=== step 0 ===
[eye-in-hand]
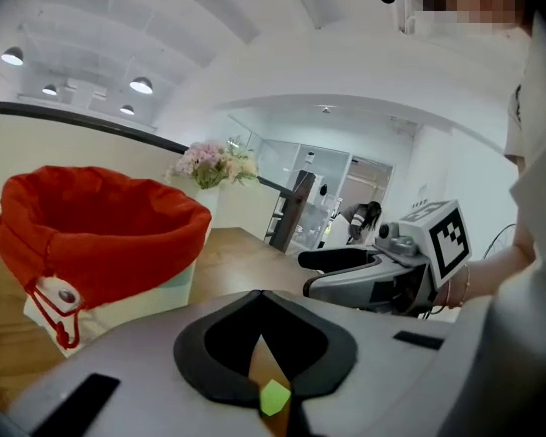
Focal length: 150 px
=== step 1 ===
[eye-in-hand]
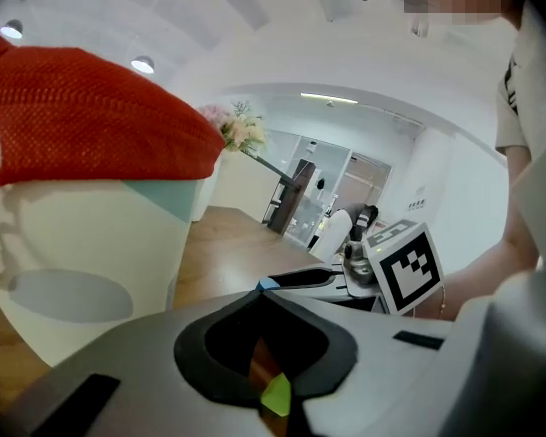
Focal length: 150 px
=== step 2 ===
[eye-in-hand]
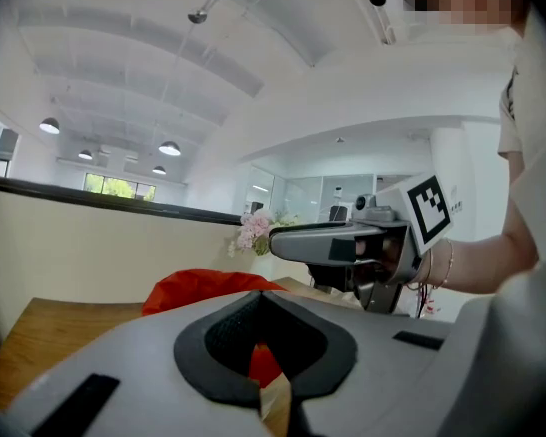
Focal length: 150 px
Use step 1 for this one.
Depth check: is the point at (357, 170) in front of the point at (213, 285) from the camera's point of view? No
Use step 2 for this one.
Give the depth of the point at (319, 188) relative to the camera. The point at (319, 188) sits about 3.74 metres away.
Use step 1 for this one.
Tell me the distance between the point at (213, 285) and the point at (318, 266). They're about 0.16 metres apart.
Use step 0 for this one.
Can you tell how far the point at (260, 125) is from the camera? Its depth is about 3.64 metres.
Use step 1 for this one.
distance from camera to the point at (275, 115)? 3.45 metres, roughly.
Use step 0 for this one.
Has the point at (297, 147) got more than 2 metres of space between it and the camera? Yes
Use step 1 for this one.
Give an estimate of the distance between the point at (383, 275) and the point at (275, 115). About 4.30 metres, straight-line.
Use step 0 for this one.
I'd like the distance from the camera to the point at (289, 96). I'd estimate 1.58 metres.
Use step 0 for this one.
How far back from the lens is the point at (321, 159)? Somewhere near 3.27 metres.
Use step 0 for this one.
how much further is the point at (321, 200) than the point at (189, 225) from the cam Close to 3.19 metres.
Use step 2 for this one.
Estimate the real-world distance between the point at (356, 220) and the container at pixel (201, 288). I'd say 0.24 metres.
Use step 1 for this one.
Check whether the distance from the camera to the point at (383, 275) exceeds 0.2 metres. No
